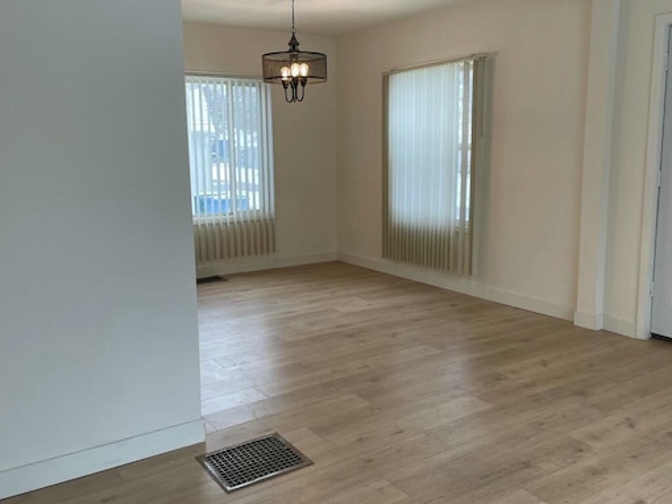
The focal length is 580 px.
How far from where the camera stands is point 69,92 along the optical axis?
2.36m

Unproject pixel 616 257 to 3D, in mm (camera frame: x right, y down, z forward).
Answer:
(2102, 37, 4407)

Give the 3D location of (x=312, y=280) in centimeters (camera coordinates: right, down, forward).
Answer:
(-25, 31, 633)

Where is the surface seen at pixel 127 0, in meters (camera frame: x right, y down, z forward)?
(-0.89, -1.08, 2.43)

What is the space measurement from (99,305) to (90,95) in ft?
2.97

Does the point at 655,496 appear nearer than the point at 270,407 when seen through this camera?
Yes

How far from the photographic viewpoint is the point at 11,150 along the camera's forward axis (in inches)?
89.9

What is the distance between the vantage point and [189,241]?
8.91 feet

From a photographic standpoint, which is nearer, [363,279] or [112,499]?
[112,499]

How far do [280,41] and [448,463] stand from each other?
528cm

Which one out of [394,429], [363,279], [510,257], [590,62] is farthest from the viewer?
[363,279]

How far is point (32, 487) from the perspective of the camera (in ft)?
8.11

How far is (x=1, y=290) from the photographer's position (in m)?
2.33

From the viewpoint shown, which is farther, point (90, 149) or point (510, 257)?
point (510, 257)

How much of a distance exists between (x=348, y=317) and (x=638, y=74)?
284 centimetres

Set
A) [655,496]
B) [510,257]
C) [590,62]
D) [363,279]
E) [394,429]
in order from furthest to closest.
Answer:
[363,279] > [510,257] > [590,62] > [394,429] > [655,496]

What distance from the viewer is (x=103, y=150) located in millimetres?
2472

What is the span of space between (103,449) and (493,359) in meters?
2.47

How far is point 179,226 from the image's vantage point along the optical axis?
2.69 metres

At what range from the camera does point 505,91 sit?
5071mm

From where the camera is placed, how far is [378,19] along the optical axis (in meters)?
5.89

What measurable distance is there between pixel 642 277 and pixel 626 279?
0.42ft

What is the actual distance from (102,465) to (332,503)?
3.49 ft
